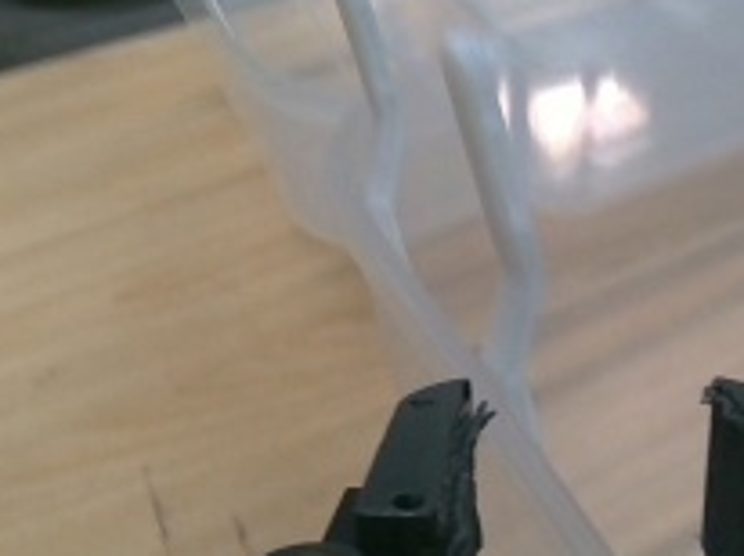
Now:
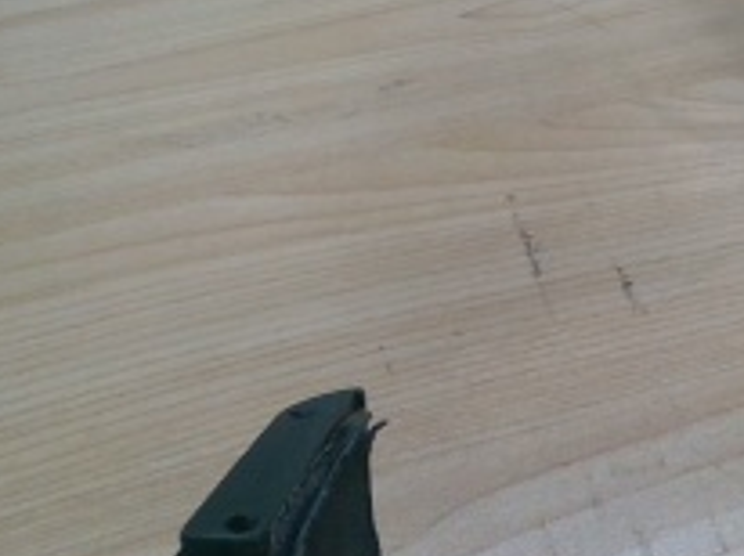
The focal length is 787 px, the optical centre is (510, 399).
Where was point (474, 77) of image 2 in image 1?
[120, 357]
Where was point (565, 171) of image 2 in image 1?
[195, 435]
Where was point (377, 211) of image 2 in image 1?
[25, 503]
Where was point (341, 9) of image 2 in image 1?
[3, 308]
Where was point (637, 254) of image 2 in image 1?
[253, 503]
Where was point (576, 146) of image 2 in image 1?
[206, 409]
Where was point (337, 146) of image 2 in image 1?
out of view
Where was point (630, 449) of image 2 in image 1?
out of view
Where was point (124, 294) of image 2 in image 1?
out of view
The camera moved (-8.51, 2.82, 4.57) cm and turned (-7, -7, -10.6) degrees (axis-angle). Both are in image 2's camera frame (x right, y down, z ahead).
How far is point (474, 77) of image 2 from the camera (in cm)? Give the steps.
Same point in image 1: (120, 357)
Lens distortion: small
Corrected for the turn = (120, 357) rotated by (7, 7, 10.6) degrees = (249, 204)
Shift in x = 249 - 474 = -225 px
Pixels from centre = 249 - 510 = -261 px
Depth = (focal length × move right - pixels from centre × move ahead) / shift = (787 × (-8.51) - (-261) × 4.57) / (-225) = (-6697.37 - (-1192.77)) / (-225) = -5504.6 / (-225) = 24.5 cm
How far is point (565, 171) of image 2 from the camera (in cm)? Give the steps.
Same point in image 1: (195, 435)
Lens distortion: small
Corrected for the turn = (195, 435) rotated by (7, 7, 10.6) degrees = (307, 292)
Shift in x = 307 - 565 = -258 px
Pixels from centre = 307 - 510 = -203 px
Depth = (focal length × move right - pixels from centre × move ahead) / shift = (787 × (-8.51) - (-203) × 4.57) / (-258) = (-6697.37 - (-927.71)) / (-258) = -5769.66 / (-258) = 22.4 cm
